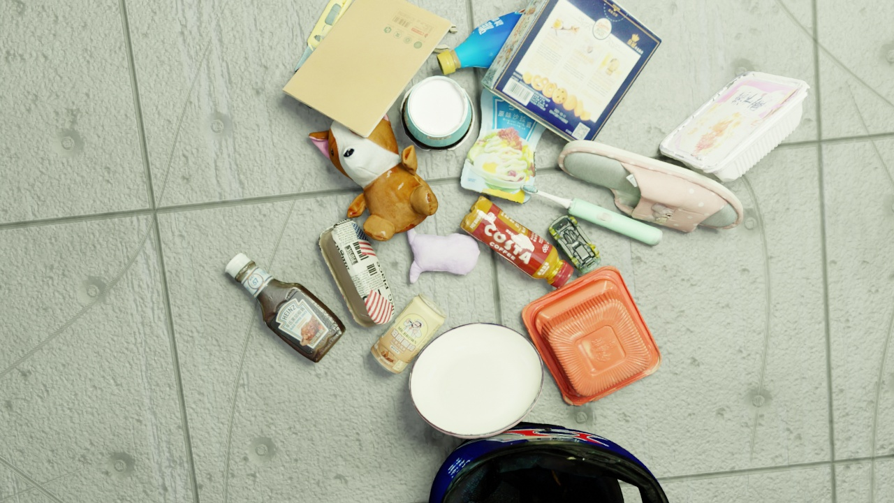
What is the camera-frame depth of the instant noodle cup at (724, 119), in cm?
89.7
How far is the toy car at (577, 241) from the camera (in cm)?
94.9
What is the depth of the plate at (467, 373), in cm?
91.6
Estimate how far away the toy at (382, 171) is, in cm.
90.2
